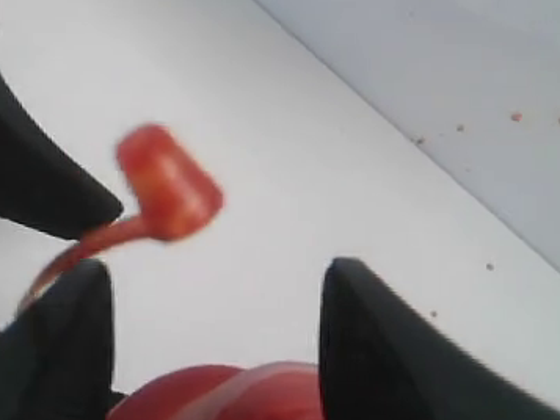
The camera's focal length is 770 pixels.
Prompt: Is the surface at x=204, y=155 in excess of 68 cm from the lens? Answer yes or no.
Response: no

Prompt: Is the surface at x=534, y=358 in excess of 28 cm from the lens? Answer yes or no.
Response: yes

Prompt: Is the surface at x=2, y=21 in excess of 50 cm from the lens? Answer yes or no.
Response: no

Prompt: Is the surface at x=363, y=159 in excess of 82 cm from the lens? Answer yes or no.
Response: no

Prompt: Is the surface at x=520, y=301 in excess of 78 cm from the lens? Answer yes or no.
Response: no

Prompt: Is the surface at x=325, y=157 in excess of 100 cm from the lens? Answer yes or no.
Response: no

